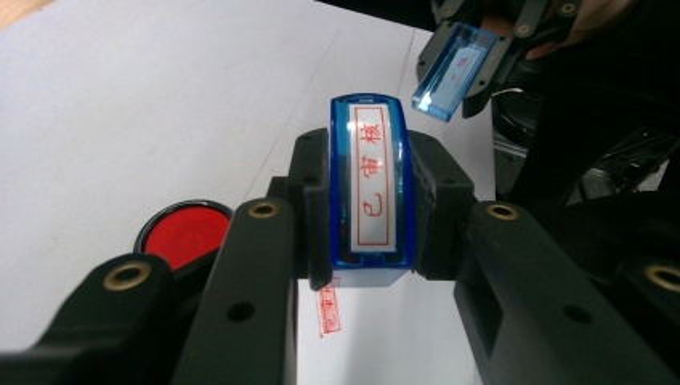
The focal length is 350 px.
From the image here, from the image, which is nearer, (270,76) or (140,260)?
(140,260)

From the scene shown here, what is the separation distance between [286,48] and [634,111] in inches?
13.74

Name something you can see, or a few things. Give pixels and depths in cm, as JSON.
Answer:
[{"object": "blue stamp", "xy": [369, 188], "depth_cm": 9.7}]

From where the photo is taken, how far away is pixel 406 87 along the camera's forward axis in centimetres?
38.7

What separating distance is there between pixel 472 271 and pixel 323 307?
0.159 m

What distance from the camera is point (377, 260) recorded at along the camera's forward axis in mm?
96

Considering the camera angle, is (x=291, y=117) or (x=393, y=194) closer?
(x=393, y=194)

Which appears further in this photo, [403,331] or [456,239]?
[403,331]

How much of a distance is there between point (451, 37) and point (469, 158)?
0.555 feet

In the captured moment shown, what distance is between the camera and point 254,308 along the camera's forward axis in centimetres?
5.3

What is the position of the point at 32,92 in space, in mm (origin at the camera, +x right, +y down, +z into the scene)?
(-264, -86, 297)

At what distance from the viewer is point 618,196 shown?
0.352 meters

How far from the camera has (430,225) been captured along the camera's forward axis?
0.087 m

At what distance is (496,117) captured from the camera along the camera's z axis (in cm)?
80.8

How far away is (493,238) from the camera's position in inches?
2.75

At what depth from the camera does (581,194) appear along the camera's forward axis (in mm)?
909

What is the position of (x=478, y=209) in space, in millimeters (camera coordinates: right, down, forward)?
(32, 4, 80)

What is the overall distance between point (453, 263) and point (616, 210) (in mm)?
338
